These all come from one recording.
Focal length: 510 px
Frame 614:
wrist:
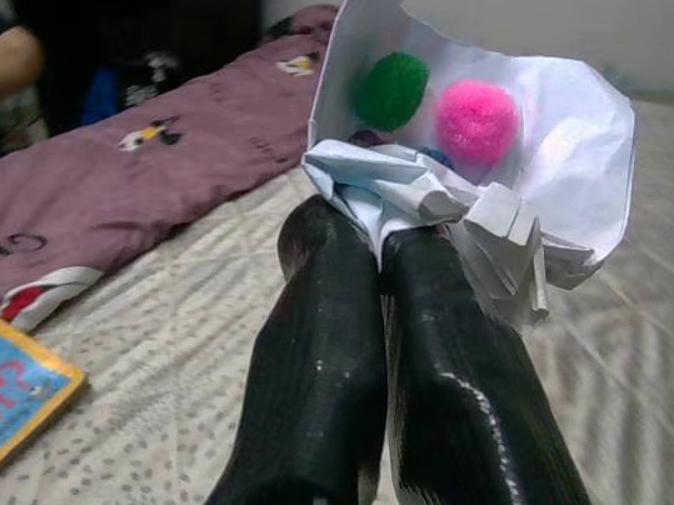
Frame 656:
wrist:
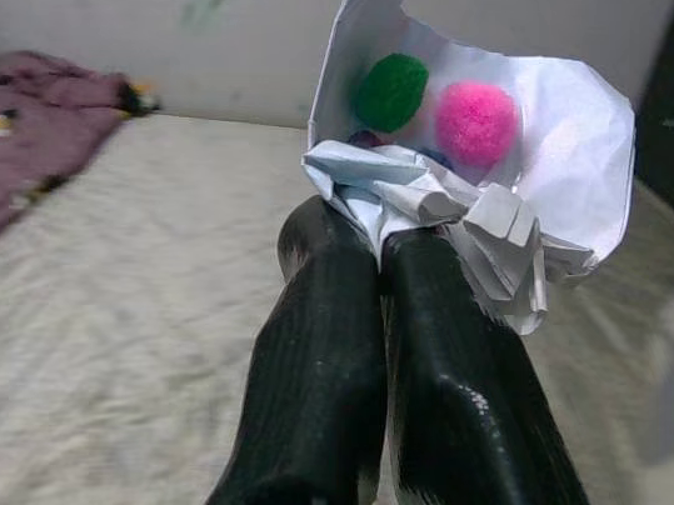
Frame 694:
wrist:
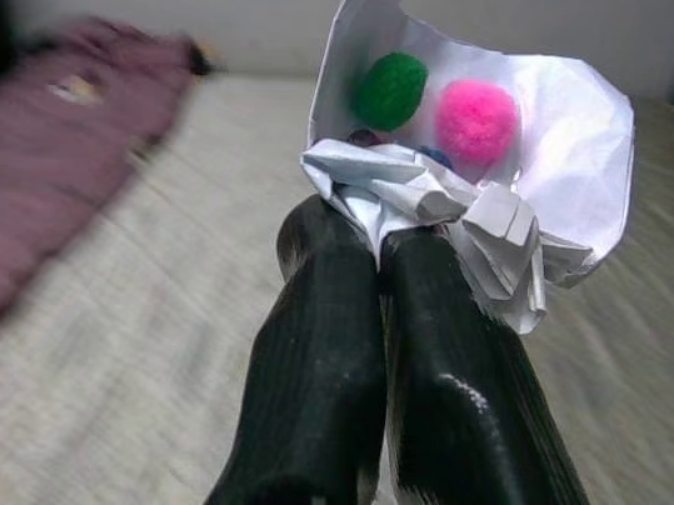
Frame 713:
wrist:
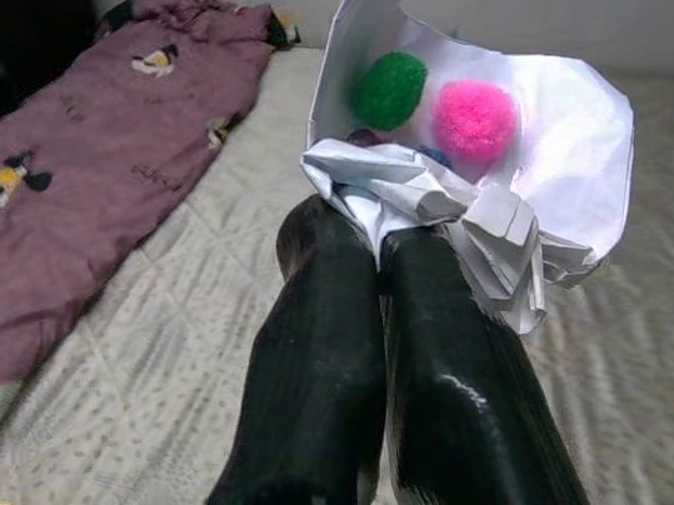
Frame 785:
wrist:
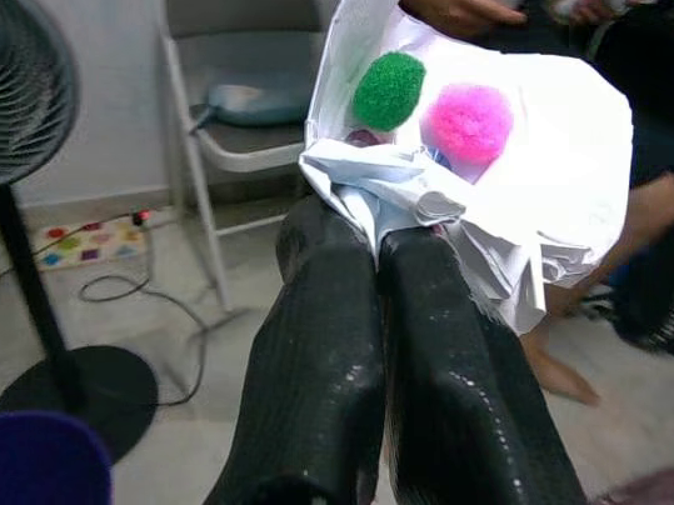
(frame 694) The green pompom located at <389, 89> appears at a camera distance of twelve centimetres.
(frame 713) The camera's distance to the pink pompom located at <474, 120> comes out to twelve centimetres.
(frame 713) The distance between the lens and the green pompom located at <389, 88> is twelve centimetres.
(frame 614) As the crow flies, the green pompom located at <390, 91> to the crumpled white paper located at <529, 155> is four centimetres.
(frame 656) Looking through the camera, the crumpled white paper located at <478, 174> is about thirteen centimetres away.
